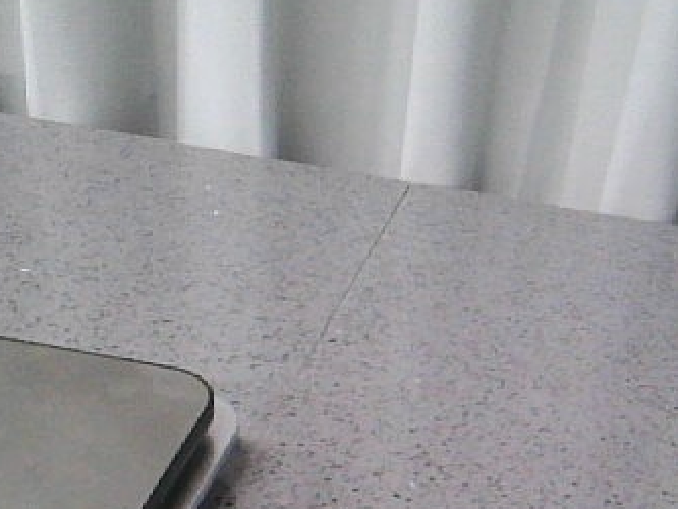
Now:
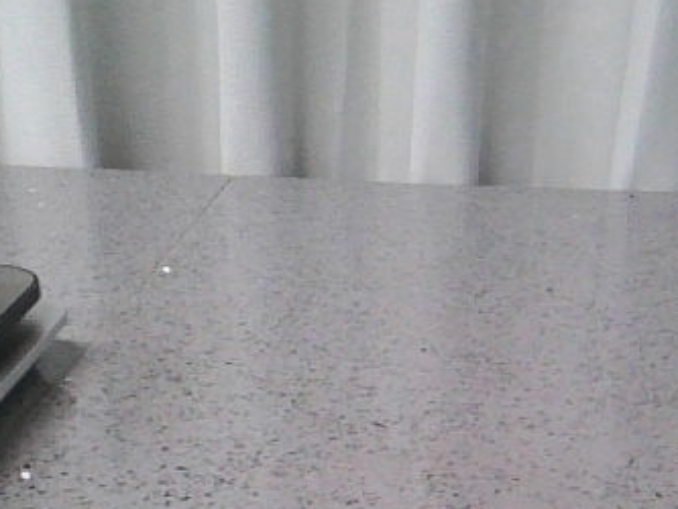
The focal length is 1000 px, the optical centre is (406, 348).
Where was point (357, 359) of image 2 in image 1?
[535, 506]
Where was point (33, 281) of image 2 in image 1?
[208, 399]
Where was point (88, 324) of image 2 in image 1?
[255, 412]
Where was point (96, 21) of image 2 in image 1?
[289, 0]
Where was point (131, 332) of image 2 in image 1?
[298, 431]
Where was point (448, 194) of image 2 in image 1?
[643, 236]
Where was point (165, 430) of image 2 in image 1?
out of view
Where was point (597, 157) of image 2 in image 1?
out of view
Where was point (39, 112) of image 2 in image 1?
[221, 90]
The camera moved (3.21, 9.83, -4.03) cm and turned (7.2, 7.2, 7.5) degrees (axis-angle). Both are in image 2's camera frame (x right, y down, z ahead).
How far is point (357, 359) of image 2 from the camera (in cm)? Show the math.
In image 1: (535, 506)
Lens distortion: small
With the camera's turn undone = (535, 506) rotated by (-7.2, -7.2, -7.5) degrees = (439, 625)
Parallax in y = 625 − 359 = 266 px
Pixels from centre = 625 − 348 = 277 px
Depth = (focal length × move down − pixels from centre × move ahead) / parallax = (1000 × 9.83 − 277 × (-4.03)) / 266 = (9830 − (-1116.31)) / 266 = 10946.31 / 266 = 41.2 cm
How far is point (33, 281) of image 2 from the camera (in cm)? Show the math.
In image 1: (208, 399)
Lens distortion: small
With the camera's turn undone = (208, 399) rotated by (-7.2, -7.2, -7.5) degrees = (86, 566)
Parallax in y = 566 − 281 = 285 px
Pixels from centre = 566 − 348 = 218 px
Depth = (focal length × move down − pixels from centre × move ahead) / parallax = (1000 × 9.83 − 218 × (-4.03)) / 285 = (9830 − (-878.54)) / 285 = 10708.54 / 285 = 37.6 cm
